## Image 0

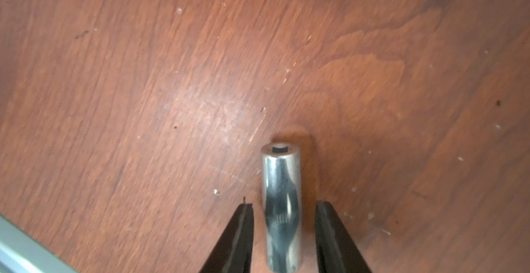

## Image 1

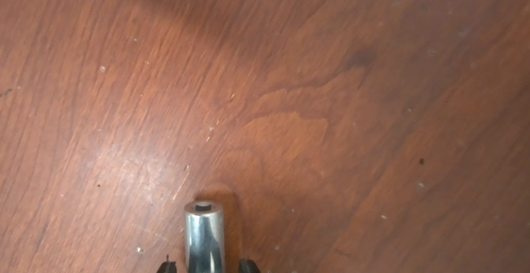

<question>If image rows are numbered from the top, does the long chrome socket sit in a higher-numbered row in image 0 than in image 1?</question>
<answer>No.</answer>
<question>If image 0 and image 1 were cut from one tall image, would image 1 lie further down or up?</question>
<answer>Up.</answer>
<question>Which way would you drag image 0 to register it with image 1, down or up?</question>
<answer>Down.</answer>
